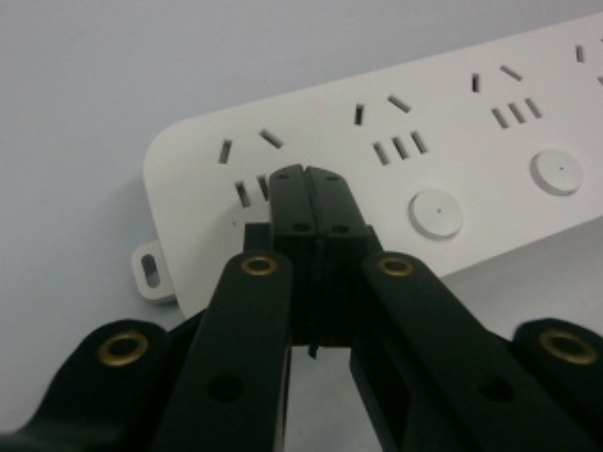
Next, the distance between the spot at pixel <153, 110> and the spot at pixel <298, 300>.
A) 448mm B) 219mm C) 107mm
C
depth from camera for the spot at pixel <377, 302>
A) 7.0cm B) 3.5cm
A
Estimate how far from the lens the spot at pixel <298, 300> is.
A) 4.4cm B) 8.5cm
B
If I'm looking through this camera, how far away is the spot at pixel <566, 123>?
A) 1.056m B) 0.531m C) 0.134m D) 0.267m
C
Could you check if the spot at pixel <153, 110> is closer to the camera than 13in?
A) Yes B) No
A
